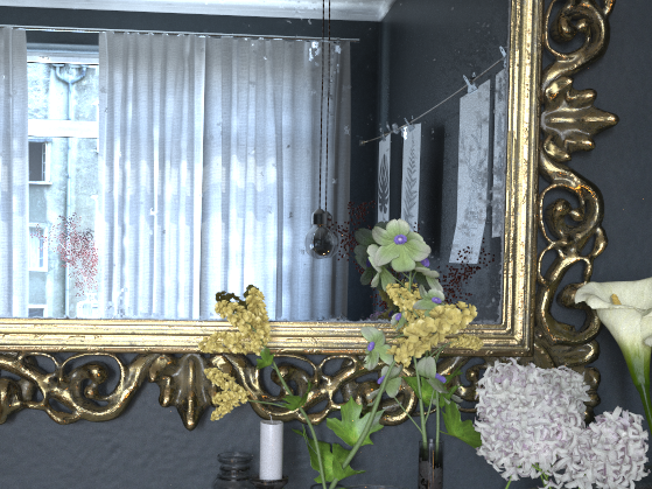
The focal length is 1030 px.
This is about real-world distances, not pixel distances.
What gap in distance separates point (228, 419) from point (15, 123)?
447 millimetres

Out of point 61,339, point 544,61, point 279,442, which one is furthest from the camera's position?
point 544,61

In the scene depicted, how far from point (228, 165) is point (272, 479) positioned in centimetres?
39

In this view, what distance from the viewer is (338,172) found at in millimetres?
1297

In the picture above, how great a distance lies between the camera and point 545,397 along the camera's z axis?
36.7 inches

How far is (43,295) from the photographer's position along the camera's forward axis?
49.5 inches

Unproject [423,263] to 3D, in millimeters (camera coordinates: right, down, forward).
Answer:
(121, 23, 1275)

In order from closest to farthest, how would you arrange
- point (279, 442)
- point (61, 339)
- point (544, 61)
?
point (279, 442) < point (61, 339) < point (544, 61)

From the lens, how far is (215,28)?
1.28 metres

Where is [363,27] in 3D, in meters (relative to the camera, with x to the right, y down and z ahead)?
(0.05, -0.27, 1.30)

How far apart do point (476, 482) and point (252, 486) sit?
0.99 feet

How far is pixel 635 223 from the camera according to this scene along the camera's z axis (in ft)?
4.46

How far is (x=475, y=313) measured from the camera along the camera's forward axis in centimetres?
118

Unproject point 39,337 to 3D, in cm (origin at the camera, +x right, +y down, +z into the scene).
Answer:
(-35, 11, 124)

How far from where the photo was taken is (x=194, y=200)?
1278 millimetres

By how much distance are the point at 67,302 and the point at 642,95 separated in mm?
781

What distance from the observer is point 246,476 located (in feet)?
4.07

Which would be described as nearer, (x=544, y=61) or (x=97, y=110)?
(x=97, y=110)

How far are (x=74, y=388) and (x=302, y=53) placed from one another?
497 mm

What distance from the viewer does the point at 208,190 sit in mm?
1279

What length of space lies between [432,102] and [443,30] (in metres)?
0.09

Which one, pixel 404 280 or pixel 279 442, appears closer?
pixel 279 442
